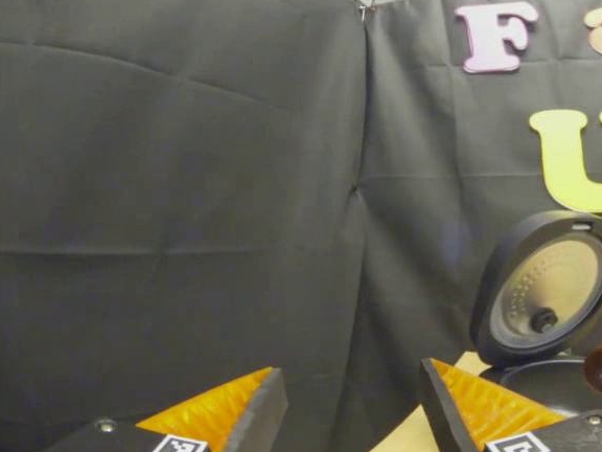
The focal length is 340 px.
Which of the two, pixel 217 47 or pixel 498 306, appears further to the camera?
pixel 217 47

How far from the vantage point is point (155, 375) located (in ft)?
1.856

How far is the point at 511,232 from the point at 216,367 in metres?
0.653

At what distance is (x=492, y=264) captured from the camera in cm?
38.7

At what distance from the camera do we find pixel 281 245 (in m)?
0.824

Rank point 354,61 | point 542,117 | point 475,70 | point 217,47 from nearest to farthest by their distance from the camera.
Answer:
1. point 217,47
2. point 542,117
3. point 475,70
4. point 354,61

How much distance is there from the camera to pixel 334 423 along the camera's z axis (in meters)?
0.938

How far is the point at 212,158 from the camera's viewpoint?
2.247ft

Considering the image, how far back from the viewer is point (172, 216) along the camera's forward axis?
0.619 m

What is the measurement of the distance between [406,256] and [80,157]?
89.2 cm

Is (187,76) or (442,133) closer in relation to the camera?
(187,76)

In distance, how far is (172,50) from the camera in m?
0.579

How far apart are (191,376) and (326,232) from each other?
56.6 cm

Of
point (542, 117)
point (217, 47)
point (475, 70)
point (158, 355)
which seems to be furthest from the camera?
point (475, 70)

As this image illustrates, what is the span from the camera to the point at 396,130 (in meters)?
1.004

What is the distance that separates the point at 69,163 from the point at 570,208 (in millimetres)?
1139

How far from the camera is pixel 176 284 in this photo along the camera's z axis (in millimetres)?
621

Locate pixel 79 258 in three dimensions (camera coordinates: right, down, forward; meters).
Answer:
(-0.385, 0.072, 0.483)

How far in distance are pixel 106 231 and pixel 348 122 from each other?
0.820 m

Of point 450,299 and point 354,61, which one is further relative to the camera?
point 354,61

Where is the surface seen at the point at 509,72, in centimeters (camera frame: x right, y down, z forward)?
(64.0, -54.4, 78.9)

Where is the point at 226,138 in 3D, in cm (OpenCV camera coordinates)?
(-17.1, -21.5, 70.7)

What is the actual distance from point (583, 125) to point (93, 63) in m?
1.205
